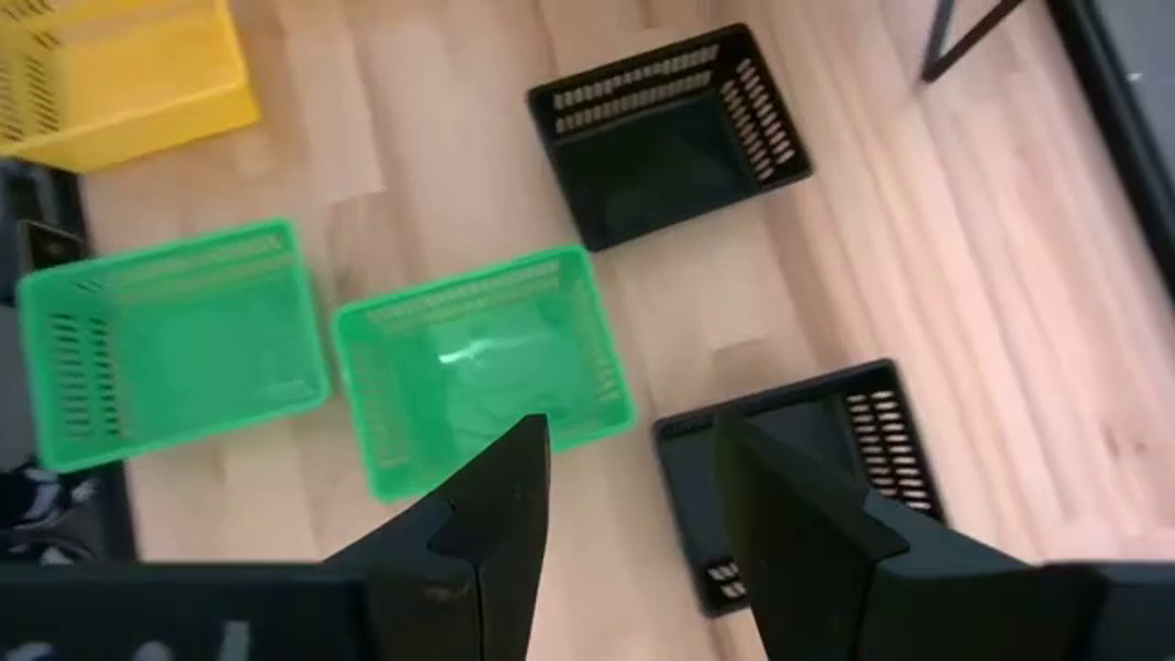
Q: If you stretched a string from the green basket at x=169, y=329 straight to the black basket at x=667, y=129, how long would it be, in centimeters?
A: 36.1 cm
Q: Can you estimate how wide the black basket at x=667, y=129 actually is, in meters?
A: 0.111 m
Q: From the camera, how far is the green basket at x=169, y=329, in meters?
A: 0.379 m
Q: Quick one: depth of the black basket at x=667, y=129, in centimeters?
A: 42.6 cm
